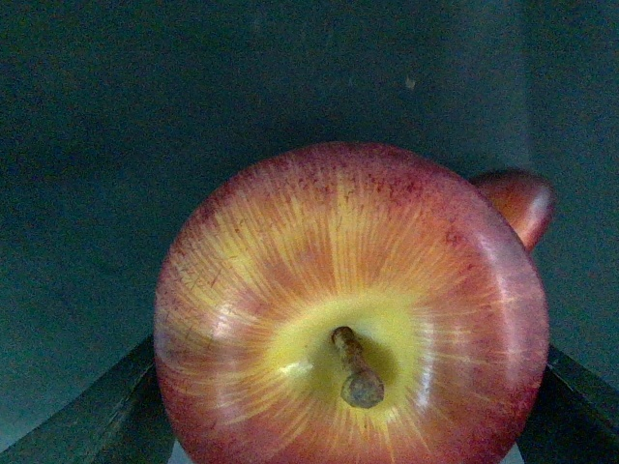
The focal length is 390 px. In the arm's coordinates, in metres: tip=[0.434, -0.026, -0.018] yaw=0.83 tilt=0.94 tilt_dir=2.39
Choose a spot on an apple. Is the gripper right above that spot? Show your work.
Apple: pixel (351, 314)
Going straight down, the gripper lands at: (339, 322)
Offset right in the picture ~ -0.002 m
Offset up in the picture ~ -0.006 m, ignoring height (the point only appears above the landing spot because of the viewpoint)
Picture right, in the arm's axes = (cos(yaw), sin(yaw)) = (cos(0.83), sin(0.83)) = (0.675, 0.738)
Picture up, in the arm's axes = (-sin(yaw), cos(yaw)) = (-0.738, 0.675)
Move = offset right * picture right + offset up * picture up = -0.002 * (0.675, 0.738) + (-0.006) * (-0.738, 0.675) = (0.003, -0.006) m
Goal = tip + move = (0.434, -0.026) + (0.003, -0.006) = (0.437, -0.032) m
Length of the move = sqrt(0.003**2 + (-0.006)**2) = 0.007 m
Lined up (within 0.02 m)? 0.007 < 0.02, so yes
